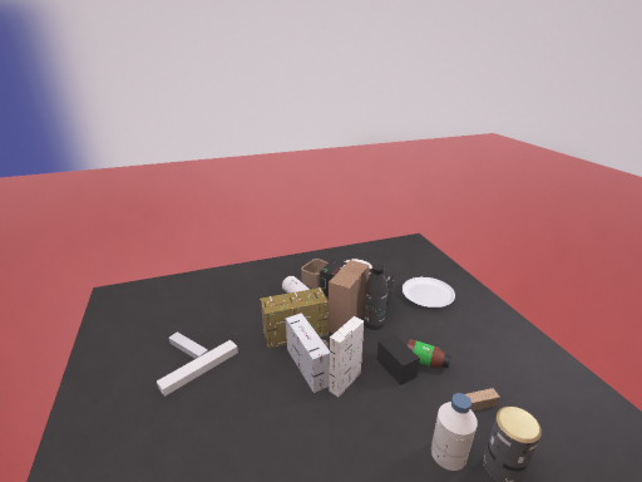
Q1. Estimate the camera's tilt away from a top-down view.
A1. About 62°.

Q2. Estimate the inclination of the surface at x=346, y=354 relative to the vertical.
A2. About 0°.

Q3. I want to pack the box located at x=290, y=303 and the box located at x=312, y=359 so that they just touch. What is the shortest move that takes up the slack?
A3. About 1.1 cm.

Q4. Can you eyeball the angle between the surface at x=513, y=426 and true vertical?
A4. About 89°.

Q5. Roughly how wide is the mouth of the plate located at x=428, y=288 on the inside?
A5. About 14.2 cm.

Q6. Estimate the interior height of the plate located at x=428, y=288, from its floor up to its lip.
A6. About 1.3 cm.

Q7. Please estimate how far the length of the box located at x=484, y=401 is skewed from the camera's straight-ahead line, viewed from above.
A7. About 77°.

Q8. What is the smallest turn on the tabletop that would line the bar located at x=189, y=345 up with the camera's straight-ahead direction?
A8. About 56°.

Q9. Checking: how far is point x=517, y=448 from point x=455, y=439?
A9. About 9.1 cm.

